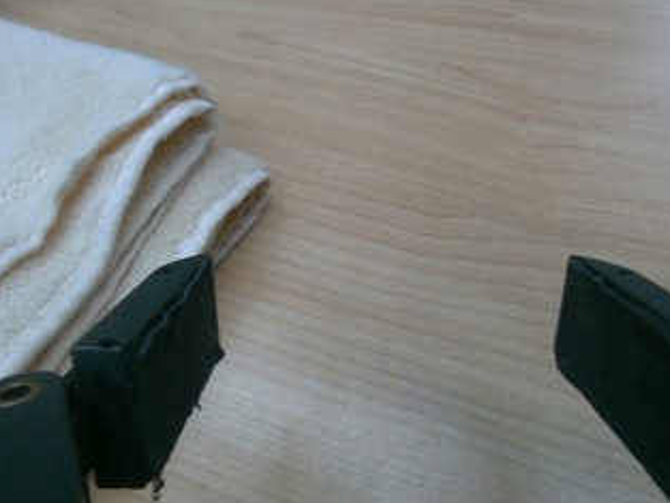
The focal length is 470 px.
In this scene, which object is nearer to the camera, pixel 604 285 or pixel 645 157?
pixel 604 285

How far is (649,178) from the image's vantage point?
6.85 inches

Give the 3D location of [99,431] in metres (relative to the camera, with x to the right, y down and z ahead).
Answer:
(-0.032, 0.025, 0.064)

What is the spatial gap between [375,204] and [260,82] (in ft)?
0.327

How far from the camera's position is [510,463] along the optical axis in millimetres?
119

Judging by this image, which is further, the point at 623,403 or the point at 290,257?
the point at 290,257

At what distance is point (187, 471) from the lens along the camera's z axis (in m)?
0.124

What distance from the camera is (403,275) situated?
156mm

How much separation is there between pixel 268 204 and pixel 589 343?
12.5 cm

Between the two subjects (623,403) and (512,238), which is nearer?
(623,403)

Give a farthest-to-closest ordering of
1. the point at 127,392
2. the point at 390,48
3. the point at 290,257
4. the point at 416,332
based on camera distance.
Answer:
the point at 390,48
the point at 290,257
the point at 416,332
the point at 127,392

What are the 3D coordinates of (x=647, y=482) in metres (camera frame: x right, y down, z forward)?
(0.079, 0.058, 0.114)

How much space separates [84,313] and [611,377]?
0.125m

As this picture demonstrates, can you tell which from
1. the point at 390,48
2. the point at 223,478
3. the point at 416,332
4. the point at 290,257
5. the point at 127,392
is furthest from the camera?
the point at 390,48

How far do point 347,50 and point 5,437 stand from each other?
231 millimetres

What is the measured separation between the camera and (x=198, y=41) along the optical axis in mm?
258

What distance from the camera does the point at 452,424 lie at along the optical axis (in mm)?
126

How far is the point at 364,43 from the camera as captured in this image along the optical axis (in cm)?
24.4

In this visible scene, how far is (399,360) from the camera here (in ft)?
0.454

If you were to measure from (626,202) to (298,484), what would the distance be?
14.9 cm

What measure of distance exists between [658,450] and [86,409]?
8.3 centimetres

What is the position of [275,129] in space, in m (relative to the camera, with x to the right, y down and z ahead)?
(-0.026, -0.054, 0.207)

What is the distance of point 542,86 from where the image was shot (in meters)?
0.212
